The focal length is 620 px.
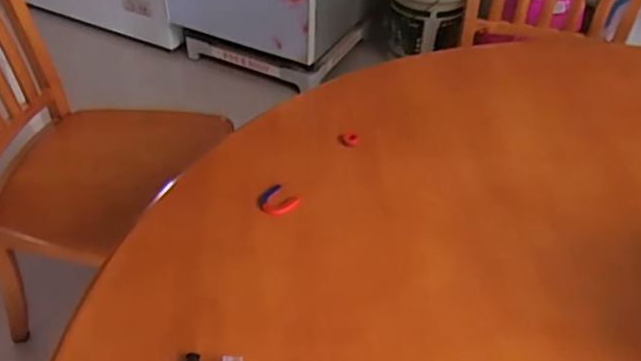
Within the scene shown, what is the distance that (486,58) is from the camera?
924 mm

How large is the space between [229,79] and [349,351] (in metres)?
1.84

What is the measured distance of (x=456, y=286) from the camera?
0.63 m

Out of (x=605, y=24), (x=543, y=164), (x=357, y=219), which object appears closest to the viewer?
(x=357, y=219)

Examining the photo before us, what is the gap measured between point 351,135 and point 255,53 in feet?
4.63

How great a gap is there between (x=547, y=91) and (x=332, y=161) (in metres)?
0.33

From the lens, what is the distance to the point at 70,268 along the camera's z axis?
4.254ft

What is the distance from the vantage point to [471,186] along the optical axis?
0.73 m

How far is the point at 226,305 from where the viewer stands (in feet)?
1.99

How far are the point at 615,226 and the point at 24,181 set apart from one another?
1.04 m

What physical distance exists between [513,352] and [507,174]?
0.24 meters

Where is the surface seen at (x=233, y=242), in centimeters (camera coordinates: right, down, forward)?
(-9.6, 6.9, 67.2)

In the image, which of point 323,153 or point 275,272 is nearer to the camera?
point 275,272

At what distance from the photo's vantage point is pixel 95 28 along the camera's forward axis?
237.8cm

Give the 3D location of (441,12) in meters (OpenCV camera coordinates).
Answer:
(0.395, -0.552, 2.092)

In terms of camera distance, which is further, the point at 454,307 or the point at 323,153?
the point at 323,153

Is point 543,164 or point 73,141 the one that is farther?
point 73,141

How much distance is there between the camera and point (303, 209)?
0.70m

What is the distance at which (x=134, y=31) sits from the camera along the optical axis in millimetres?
2303

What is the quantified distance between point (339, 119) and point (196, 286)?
31.8 cm

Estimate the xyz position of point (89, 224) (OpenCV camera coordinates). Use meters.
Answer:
(-0.424, 0.081, 1.106)

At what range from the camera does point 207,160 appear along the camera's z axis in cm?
80.1

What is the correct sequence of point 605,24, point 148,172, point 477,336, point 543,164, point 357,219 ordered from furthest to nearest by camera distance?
point 605,24 > point 148,172 > point 543,164 > point 357,219 > point 477,336
